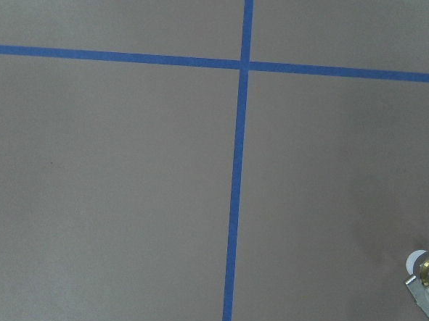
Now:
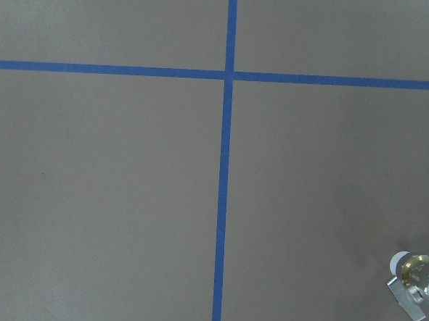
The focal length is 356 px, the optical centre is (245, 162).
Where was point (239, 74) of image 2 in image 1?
[255, 64]
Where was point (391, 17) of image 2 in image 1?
[414, 7]
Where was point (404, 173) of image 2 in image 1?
[423, 170]
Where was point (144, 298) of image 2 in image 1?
[153, 292]
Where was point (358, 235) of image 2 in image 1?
[374, 233]
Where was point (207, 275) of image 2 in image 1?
[219, 270]
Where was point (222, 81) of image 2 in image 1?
[237, 71]
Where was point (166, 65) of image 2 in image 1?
[180, 53]
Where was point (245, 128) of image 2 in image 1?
[260, 120]
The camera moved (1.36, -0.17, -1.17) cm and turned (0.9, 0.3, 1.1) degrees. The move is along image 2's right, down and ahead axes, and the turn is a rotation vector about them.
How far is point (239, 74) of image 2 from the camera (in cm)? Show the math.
Same point in image 1: (255, 64)
Lens distortion: small
Corrected for the turn = (255, 64) rotated by (-0.9, -0.3, -1.1) degrees = (251, 70)
Shift in x = 251 - 239 = 12 px
Pixels from centre = 251 - 245 = 6 px
Depth = (focal length * move right - pixels from centre * move ahead) / shift = (356 * 1.36 - 6 * (-1.17)) / 12 = (484.16 - (-7.02)) / 12 = 491.18 / 12 = 40.9 cm
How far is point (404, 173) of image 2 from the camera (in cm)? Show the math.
Same point in image 1: (423, 170)
Lens distortion: small
Corrected for the turn = (423, 170) rotated by (-0.9, -0.3, -1.1) degrees = (421, 172)
Shift in x = 421 - 404 = 17 px
Pixels from centre = 421 - 245 = 176 px
Depth = (focal length * move right - pixels from centre * move ahead) / shift = (356 * 1.36 - 176 * (-1.17)) / 17 = (484.16 - (-205.92)) / 17 = 690.08 / 17 = 40.6 cm
